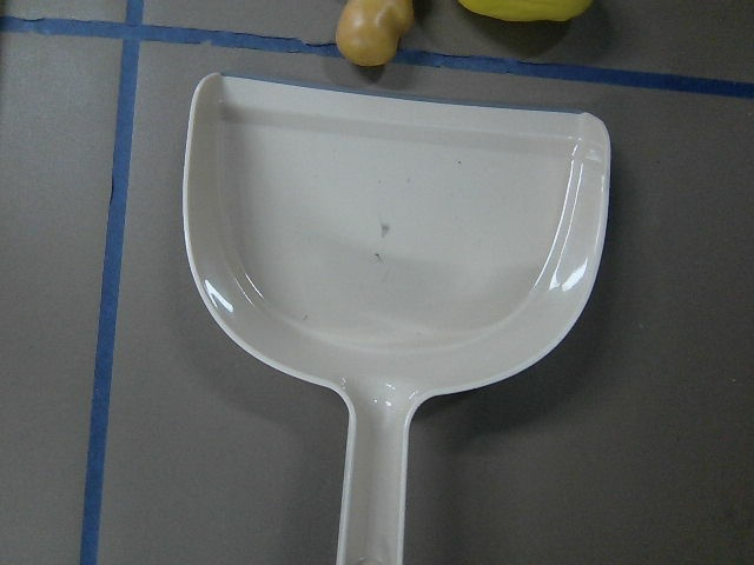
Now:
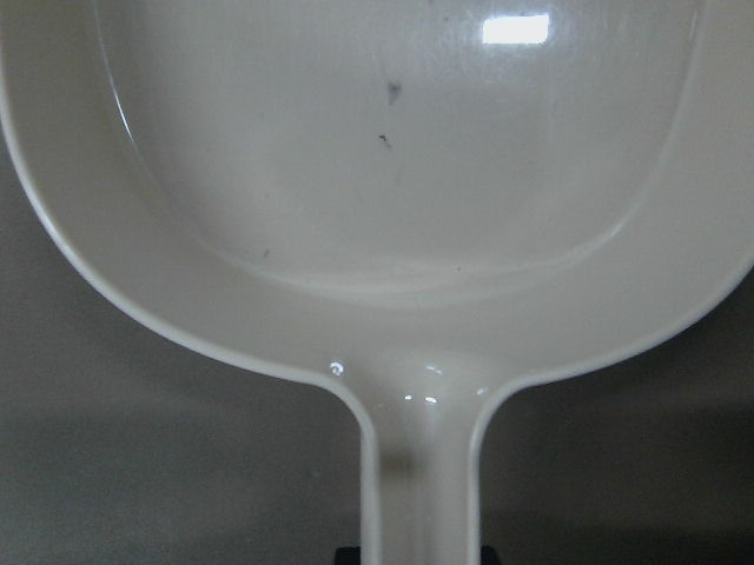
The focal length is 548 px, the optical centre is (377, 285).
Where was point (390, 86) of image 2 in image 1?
[383, 226]
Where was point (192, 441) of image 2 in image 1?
[247, 447]
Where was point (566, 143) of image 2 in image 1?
[490, 260]
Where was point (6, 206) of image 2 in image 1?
[150, 287]
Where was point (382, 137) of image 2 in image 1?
[377, 254]
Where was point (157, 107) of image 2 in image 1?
[248, 233]
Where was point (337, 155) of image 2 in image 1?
[353, 264]
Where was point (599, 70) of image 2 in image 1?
[508, 219]
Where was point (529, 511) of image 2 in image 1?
[476, 511]
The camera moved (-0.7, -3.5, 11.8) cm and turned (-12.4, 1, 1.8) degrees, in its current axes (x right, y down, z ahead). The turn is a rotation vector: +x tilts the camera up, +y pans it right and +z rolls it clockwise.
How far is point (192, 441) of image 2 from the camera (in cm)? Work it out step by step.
In image 1: (247, 447)
Lens distortion: small
Without the rotation = (247, 447) rotated by (12.4, -1, -1.8) degrees = (245, 328)
Parallax in y = 328 - 441 = -113 px
Pixels from centre = 328 - 285 = 43 px
Depth = (focal length * move down - pixels from centre * move ahead) / parallax = (548 * (-3.5) - 43 * 11.8) / (-113) = (-1918 - 507.4) / (-113) = -2425.4 / (-113) = 21.5 cm
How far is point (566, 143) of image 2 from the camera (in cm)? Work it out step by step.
In image 1: (490, 260)
Lens distortion: small
Without the rotation = (490, 260) rotated by (12.4, -1, -1.8) degrees = (481, 135)
Parallax in x = 481 - 566 = -85 px
Pixels from centre = 481 - 377 = 104 px
Depth = (focal length * move right - pixels from centre * move ahead) / parallax = (548 * (-0.7) - 104 * 11.8) / (-85) = (-383.6 - 1227.2) / (-85) = -1610.8 / (-85) = 19.0 cm
